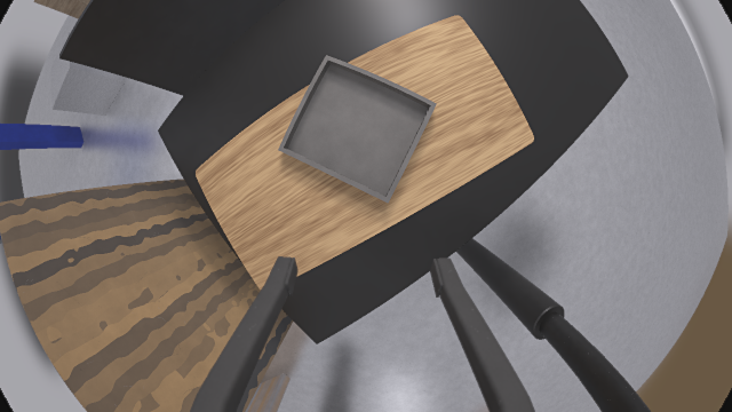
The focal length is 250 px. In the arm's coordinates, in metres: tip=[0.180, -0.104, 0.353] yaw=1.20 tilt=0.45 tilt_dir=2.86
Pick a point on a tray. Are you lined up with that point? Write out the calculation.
Tray: pixel (357, 127)
Going straight down, the gripper lands at: (372, 201)
Offset right in the image ≈ -0.024 m
Offset up in the image ≈ 0.118 m
Image right, in the arm's axes = (cos(yaw), sin(yaw)) = (cos(1.20), sin(1.20)) = (0.362, 0.932)
Image up, in the arm's axes = (-sin(yaw), cos(yaw)) = (-0.932, 0.362)
Move = offset right × image right + offset up × image up = -0.024 × (0.362, 0.932) + 0.118 × (-0.932, 0.362) = (-0.119, 0.020) m
Goal = tip + move = (0.180, -0.104) + (-0.119, 0.020) = (0.061, -0.084) m
Length of the move = √((-0.119)² + 0.020²) = 0.121 m
Lined up (within 0.02 m)? 0.121 ≥ 0.02, so no
